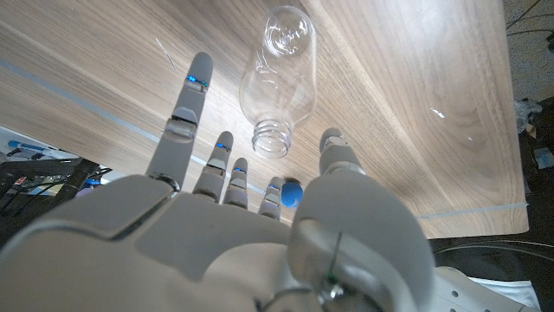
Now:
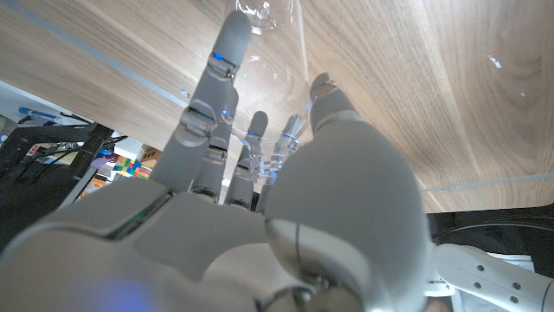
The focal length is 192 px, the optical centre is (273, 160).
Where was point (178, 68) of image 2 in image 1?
[156, 113]
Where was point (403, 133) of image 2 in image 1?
[372, 168]
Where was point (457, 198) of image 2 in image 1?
[438, 226]
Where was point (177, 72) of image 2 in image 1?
[156, 117]
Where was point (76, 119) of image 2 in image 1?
[65, 152]
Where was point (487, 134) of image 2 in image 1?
[449, 170]
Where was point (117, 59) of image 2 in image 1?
[99, 106]
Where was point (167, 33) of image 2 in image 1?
[144, 86]
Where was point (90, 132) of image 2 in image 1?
[76, 166]
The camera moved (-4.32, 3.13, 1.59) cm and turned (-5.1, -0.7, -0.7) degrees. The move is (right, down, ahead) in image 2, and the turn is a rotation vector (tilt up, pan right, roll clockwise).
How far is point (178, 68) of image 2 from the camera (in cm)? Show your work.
Same point in image 1: (156, 113)
Lens distortion: small, but non-square pixels can throw off triangulation
Depth by eye: about 30.7 cm
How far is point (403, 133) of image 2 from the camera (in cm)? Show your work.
Same point in image 1: (372, 168)
Lens distortion: small
Corrected for the turn = (372, 168) rotated by (5.1, 0.7, 0.7) degrees = (375, 152)
Disparity in x = 375 - 403 = -28 px
Pixels from centre = 375 - 273 = 102 px
Depth = (focal length * move right - pixels from centre * move ahead) / disparity = (192 * (-4.32) - 102 * 1.59) / (-28) = (-829.44 - 162.18) / (-28) = -991.62 / (-28) = 35.4 cm
